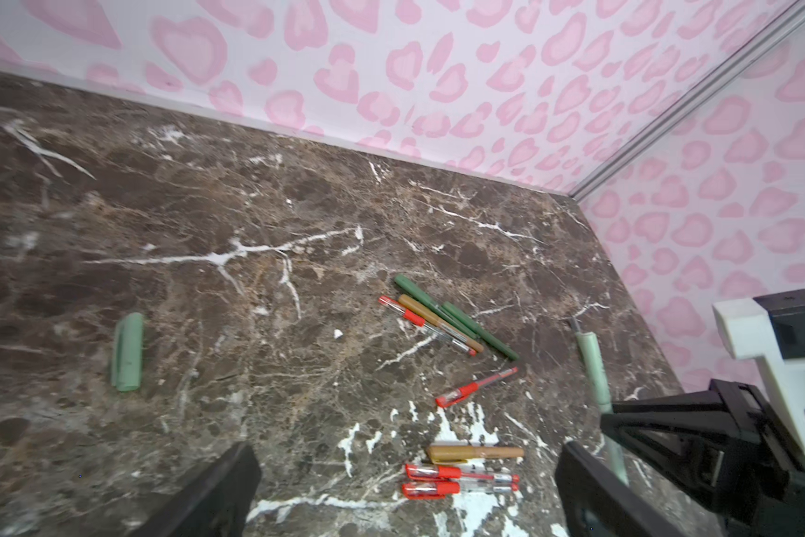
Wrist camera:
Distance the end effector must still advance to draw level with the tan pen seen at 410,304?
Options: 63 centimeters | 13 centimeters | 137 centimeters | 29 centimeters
29 centimeters
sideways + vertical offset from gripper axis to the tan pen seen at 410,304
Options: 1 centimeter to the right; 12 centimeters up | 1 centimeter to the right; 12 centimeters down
1 centimeter to the right; 12 centimeters down
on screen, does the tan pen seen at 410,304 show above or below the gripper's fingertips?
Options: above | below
above
